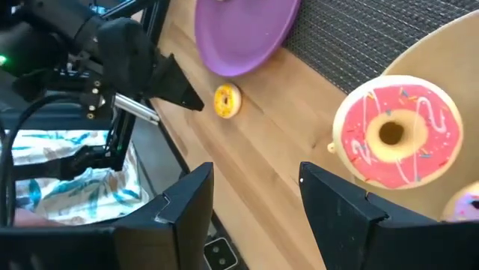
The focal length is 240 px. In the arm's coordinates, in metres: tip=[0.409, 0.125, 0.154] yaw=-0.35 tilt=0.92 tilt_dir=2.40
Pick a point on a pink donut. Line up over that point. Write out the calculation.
Pink donut: pixel (397, 135)
Where the gripper would land: (366, 156)
Error right in the picture ≈ 0.014 m
Error up in the picture ≈ 0.016 m
Picture right, in the arm's axes = (cos(yaw), sin(yaw)) = (cos(-0.35), sin(-0.35)) = (0.939, -0.343)
Picture up, in the arm's axes = (-sin(yaw), cos(yaw)) = (0.343, 0.939)
Move = error right · picture right + error up · picture up = 0.014 · (0.939, -0.343) + 0.016 · (0.343, 0.939) = (0.019, 0.010) m
Target = tip + move = (0.409, 0.125) + (0.019, 0.010) = (0.428, 0.135) m
Distance to move = √(0.019² + 0.010²) = 0.021 m
Lined up to begin with (within 0.02 m)? 0.021 ≥ 0.02, so no
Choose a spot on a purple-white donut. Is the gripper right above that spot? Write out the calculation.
Purple-white donut: pixel (465, 204)
Where the gripper would land: (366, 156)
Error right in the picture ≈ 0.052 m
Error up in the picture ≈ -0.028 m
Picture right, in the arm's axes = (cos(yaw), sin(yaw)) = (cos(-0.35), sin(-0.35)) = (0.939, -0.343)
Picture up, in the arm's axes = (-sin(yaw), cos(yaw)) = (0.343, 0.939)
Move = error right · picture right + error up · picture up = 0.052 · (0.939, -0.343) + (-0.028) · (0.343, 0.939) = (0.039, -0.044) m
Target = tip + move = (0.409, 0.125) + (0.039, -0.044) = (0.448, 0.081) m
Distance to move = √(0.039² + (-0.044)²) = 0.059 m
Lined up (within 0.02 m)? 0.059 ≥ 0.02, so no
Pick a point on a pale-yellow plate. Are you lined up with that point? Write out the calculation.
Pale-yellow plate: pixel (441, 45)
Where the gripper would land: (366, 156)
Error right in the picture ≈ 0.034 m
Error up in the picture ≈ 0.079 m
Picture right, in the arm's axes = (cos(yaw), sin(yaw)) = (cos(-0.35), sin(-0.35)) = (0.939, -0.343)
Picture up, in the arm's axes = (-sin(yaw), cos(yaw)) = (0.343, 0.939)
Move = error right · picture right + error up · picture up = 0.034 · (0.939, -0.343) + 0.079 · (0.343, 0.939) = (0.059, 0.063) m
Target = tip + move = (0.409, 0.125) + (0.059, 0.063) = (0.468, 0.188) m
Distance to move = √(0.059² + 0.063²) = 0.086 m
Lined up (within 0.02 m)? 0.086 ≥ 0.02, so no
